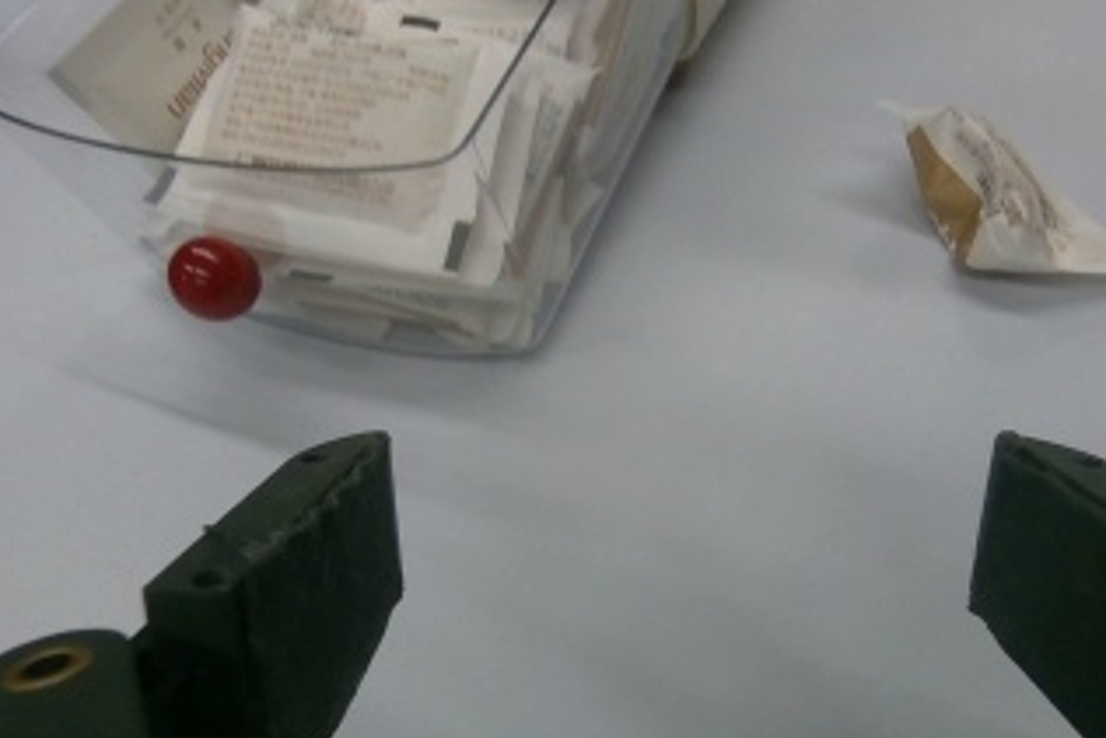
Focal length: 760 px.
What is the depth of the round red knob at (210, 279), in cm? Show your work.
Actual span ≈ 1.6 cm
Opposite edges: (184, 306), (241, 250)
Apparent span = √((241 − 184)² + (306 − 250)²) = 80 px
Depth = focal length × actual span ÷ apparent span = 760 × 1.6 ÷ 80 = 15.2 cm
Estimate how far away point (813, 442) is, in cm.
15.8
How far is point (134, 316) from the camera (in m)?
0.20
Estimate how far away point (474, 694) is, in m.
0.14
